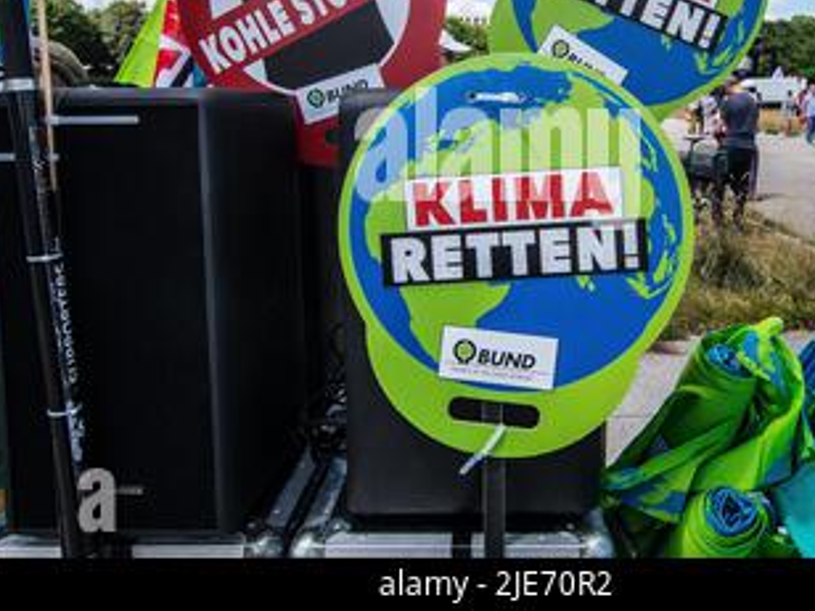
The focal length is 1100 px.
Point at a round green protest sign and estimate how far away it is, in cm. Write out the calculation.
Position in the image: (514, 247)
Edge pixels: (498, 453), (535, 56)
Span in the image = sqrt((535 - 498)**2 + (453 - 56)**2) = 399 px
Actual span ~ 48.5 cm
Distance from the camera = focal length * actual span / span in the image = 1100 * 48.5 / 399 = 133.7 cm
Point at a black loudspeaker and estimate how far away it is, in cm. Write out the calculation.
Position in the image: (165, 308)
Edge pixels: (165, 91), (165, 530)
Span in the image = 530 - 91 = 439 px
Actual span ~ 58.8 cm
Distance from the camera = focal length * actual span / span in the image = 1100 * 58.8 / 439 = 147.3 cm
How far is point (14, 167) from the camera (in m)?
1.41
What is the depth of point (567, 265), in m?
1.33
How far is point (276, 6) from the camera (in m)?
1.78
